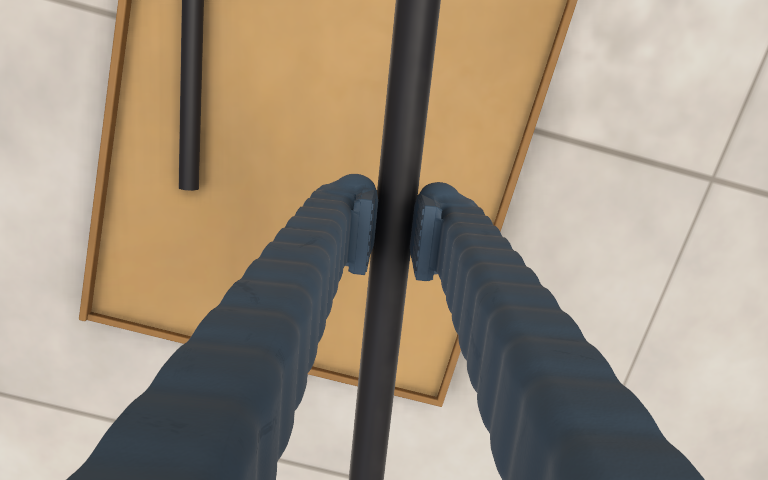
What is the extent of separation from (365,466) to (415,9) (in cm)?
25.7

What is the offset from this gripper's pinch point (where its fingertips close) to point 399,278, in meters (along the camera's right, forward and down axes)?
(0.003, 0.005, 0.029)

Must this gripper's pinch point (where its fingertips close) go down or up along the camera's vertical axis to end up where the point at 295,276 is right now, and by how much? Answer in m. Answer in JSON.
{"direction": "down", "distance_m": 0.018}

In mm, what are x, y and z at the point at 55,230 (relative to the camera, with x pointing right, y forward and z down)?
(-353, 607, -10)

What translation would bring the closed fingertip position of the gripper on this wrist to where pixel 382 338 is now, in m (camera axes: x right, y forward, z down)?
(-0.006, 0.013, 0.063)

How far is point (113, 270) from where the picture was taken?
0.592 m

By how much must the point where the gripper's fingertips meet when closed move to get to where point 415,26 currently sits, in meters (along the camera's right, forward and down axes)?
(0.010, -0.033, -0.094)

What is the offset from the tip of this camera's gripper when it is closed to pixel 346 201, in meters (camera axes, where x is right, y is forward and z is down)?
(-0.024, -0.028, -0.011)

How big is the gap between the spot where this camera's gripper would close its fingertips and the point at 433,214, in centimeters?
4.0

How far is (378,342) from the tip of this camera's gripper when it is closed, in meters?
0.067

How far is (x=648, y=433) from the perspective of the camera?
0.101 m

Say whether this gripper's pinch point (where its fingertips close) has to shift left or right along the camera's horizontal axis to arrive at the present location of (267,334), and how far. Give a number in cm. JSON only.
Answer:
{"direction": "left", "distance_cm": 3.1}

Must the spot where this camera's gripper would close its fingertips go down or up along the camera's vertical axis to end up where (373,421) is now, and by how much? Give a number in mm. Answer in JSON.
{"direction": "down", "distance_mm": 114}

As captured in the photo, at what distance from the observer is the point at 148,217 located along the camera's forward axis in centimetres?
57.5

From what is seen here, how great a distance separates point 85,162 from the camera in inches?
23.08

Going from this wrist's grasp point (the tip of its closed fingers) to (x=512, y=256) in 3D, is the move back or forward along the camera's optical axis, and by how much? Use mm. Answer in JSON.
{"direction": "back", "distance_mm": 100}

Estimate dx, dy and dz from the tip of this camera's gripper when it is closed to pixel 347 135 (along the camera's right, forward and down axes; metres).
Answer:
(-0.041, 0.246, -0.094)

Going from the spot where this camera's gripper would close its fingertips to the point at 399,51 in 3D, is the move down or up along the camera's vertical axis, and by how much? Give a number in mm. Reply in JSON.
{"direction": "up", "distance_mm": 84}
